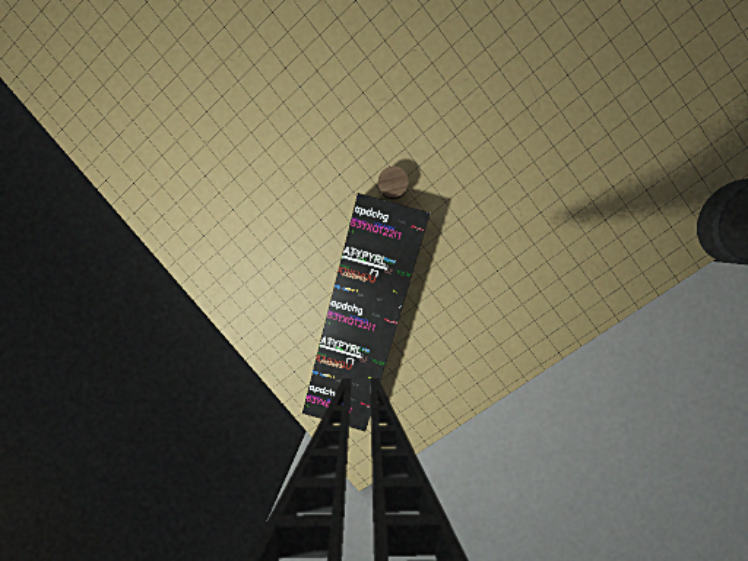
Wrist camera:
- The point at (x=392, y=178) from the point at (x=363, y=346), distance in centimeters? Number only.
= 18.5
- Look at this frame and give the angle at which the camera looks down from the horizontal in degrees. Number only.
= 80
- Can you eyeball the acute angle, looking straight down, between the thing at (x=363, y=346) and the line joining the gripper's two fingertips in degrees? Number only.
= 76
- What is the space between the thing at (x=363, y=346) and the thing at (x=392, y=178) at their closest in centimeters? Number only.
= 0.5
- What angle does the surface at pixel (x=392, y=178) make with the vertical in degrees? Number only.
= 90
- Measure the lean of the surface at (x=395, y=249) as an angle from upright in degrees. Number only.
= 90
